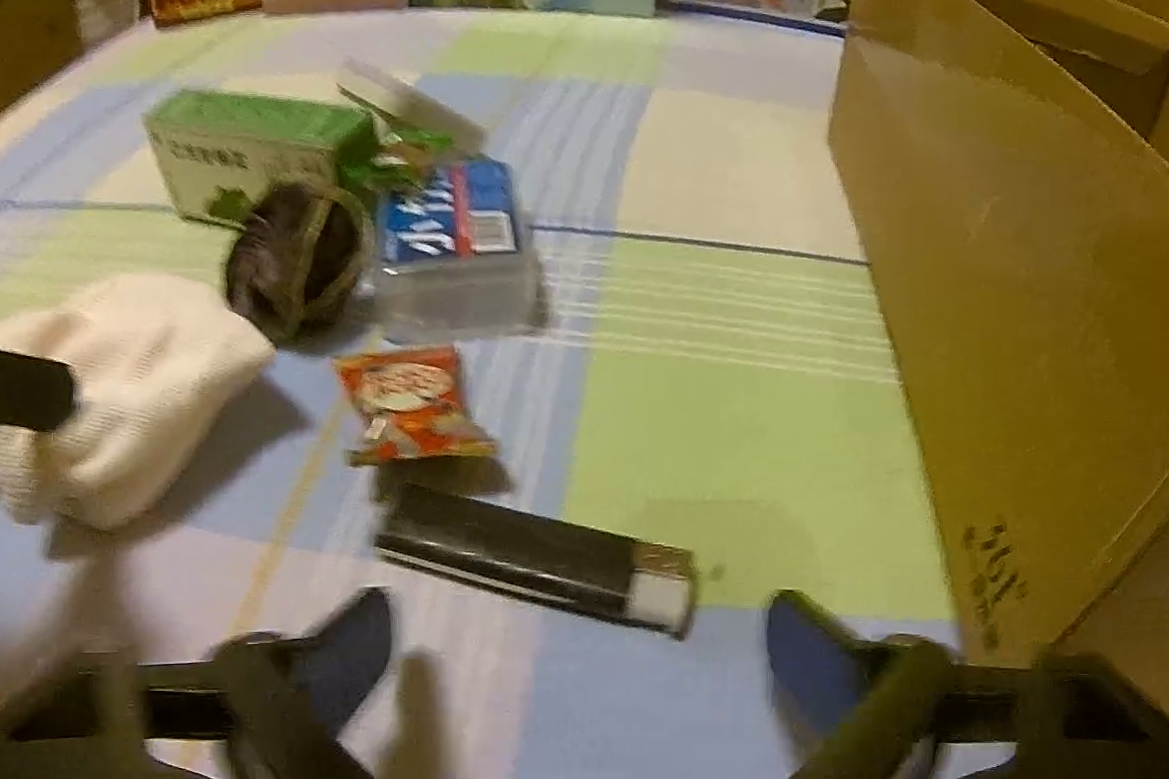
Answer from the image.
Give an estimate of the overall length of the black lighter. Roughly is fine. 8 cm
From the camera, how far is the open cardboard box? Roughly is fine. 15 cm
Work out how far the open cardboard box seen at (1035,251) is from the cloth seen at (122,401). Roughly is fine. 23 cm
